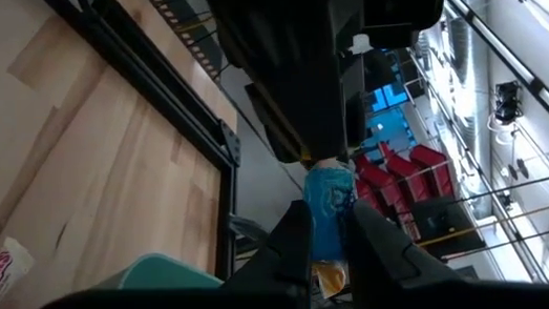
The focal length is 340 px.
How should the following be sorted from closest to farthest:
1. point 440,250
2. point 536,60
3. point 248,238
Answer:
point 248,238 → point 440,250 → point 536,60

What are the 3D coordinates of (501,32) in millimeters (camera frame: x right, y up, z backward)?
(2468, 1331, -3597)

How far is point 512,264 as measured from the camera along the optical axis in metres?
3.528

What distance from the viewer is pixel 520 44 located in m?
3.346

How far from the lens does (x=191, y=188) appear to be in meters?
0.453

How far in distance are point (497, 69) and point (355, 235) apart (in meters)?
4.560

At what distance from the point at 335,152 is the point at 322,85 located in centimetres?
2.4

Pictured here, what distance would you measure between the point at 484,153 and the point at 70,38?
187.76 inches

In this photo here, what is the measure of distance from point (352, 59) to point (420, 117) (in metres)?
4.642

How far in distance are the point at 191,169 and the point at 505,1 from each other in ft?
13.609

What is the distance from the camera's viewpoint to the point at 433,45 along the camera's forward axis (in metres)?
4.263

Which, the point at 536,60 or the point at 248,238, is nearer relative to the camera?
the point at 248,238

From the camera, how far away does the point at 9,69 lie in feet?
0.914

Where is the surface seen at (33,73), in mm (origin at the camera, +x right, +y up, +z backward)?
(-204, 69, -297)

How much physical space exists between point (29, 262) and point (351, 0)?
0.253 m

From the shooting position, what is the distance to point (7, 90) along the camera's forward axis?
271 millimetres

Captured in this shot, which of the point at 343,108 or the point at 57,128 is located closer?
the point at 343,108

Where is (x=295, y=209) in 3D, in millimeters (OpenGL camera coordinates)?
(6, -16, -97)

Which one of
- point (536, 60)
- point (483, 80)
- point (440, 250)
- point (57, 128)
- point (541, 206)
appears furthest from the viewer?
point (483, 80)

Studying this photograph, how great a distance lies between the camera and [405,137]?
4403 millimetres

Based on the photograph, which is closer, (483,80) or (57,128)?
(57,128)

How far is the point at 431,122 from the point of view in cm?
435.0

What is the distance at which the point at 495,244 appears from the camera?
363.7 centimetres
